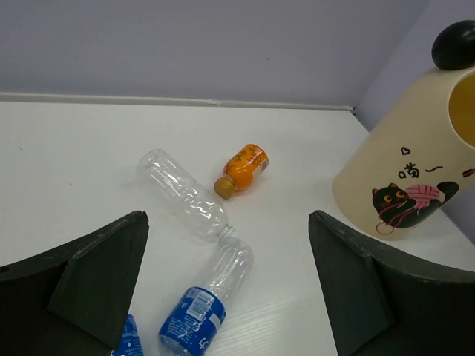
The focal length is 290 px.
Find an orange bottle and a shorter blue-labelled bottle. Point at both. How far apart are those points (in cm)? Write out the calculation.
Orange bottle: at (249, 161), depth ~ 55.2 cm
Shorter blue-labelled bottle: at (187, 333), depth ~ 33.2 cm
Gap in the image plane ~ 22.8 cm
Depth gap = 55.2 - 33.2 = 22.0 cm
Total distance = sqrt(gap in the image plane**2 + depth gap**2) = sqrt(22.8**2 + 22.0**2) = 31.7 cm
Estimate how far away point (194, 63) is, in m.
0.68
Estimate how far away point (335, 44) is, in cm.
77.6
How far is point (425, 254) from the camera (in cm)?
61.6
